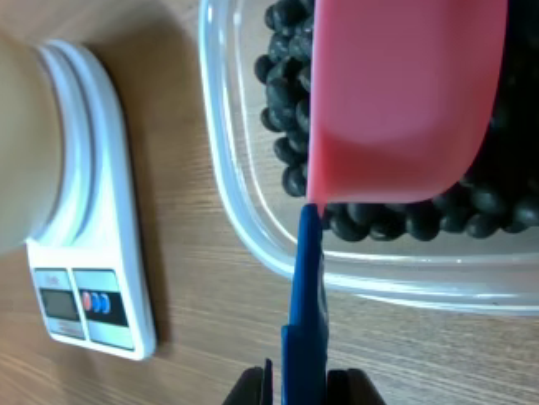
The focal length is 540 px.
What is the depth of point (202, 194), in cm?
30.6
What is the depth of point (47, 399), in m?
0.507
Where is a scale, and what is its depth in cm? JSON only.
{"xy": [85, 250], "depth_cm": 36.0}
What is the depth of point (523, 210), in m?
0.130
